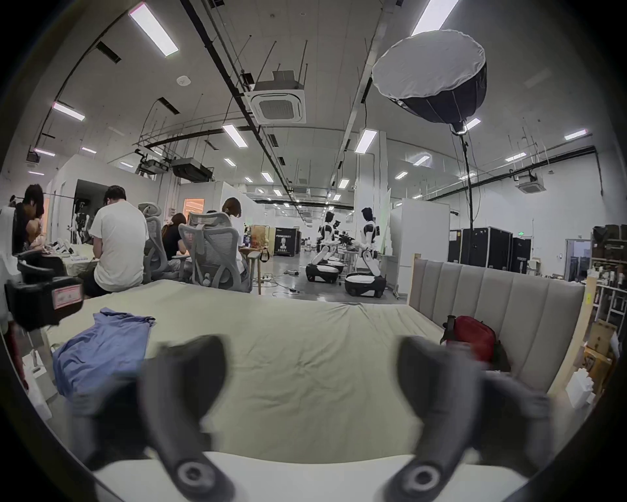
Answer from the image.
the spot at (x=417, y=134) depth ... 5.029 metres
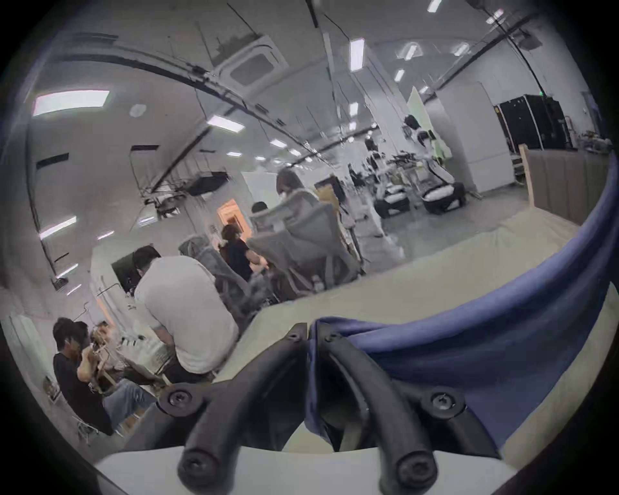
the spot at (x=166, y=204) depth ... 5.574 metres
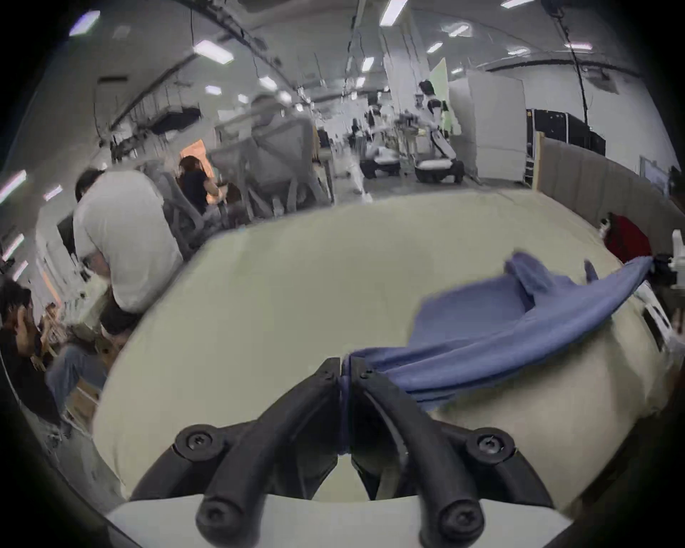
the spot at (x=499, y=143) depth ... 1.944 metres
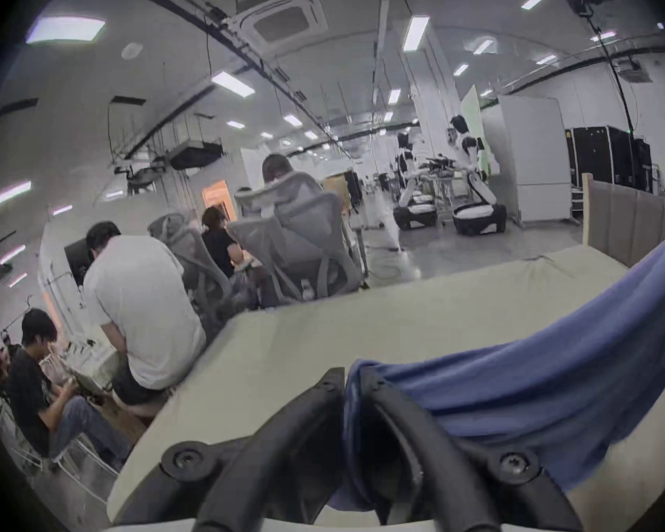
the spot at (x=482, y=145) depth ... 2.046 metres
